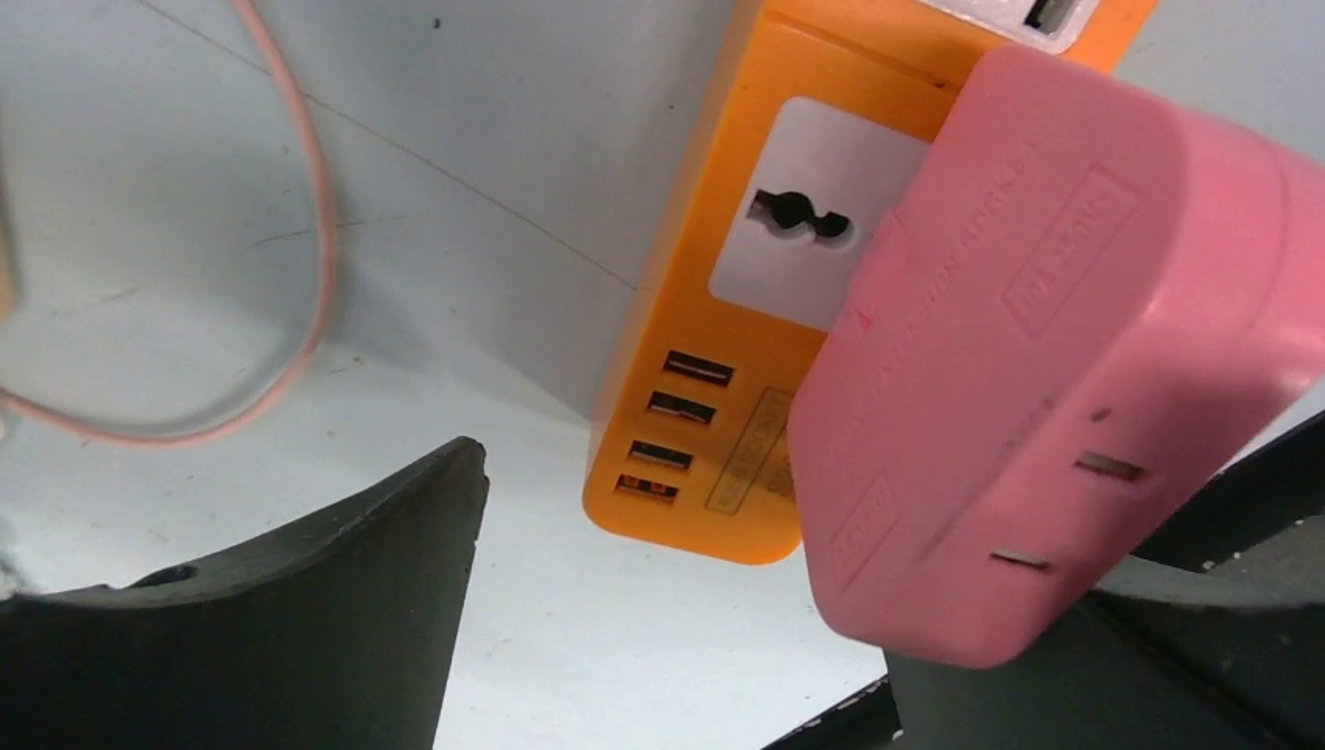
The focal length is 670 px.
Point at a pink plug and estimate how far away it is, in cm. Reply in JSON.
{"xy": [1063, 344], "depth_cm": 6.2}
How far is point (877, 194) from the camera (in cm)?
10.2
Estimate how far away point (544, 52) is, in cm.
12.1
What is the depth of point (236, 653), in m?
0.064
